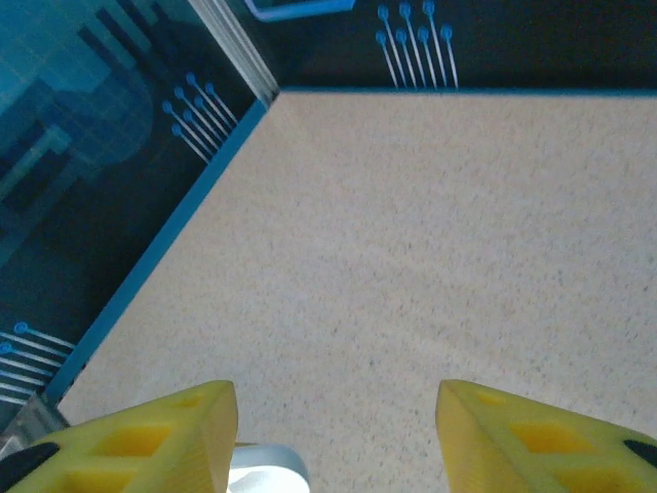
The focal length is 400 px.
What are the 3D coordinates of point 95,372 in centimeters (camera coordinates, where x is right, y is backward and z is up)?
(-37.9, -64.4, -19.7)

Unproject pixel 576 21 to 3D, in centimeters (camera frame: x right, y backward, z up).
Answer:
(29.3, -47.3, 27.3)

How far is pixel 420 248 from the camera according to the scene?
0.503m

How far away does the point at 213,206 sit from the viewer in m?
0.739

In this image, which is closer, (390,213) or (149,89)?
(390,213)

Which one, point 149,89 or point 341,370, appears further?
point 149,89

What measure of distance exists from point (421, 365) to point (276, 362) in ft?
0.603

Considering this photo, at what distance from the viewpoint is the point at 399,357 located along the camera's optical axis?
44.1 centimetres

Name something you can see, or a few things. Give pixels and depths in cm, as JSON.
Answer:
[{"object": "case lid", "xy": [263, 467], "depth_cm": 13.0}]

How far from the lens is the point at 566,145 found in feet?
1.604

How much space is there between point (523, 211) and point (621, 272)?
120 millimetres

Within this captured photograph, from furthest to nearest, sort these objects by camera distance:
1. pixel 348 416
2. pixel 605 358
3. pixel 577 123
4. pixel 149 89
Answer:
pixel 149 89, pixel 577 123, pixel 348 416, pixel 605 358

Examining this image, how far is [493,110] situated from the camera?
22.40 inches

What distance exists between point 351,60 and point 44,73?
1.585ft

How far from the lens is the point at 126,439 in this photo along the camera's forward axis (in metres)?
0.071

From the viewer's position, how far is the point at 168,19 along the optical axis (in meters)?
0.708

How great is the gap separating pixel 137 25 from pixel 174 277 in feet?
1.415

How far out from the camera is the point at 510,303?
42.0 cm
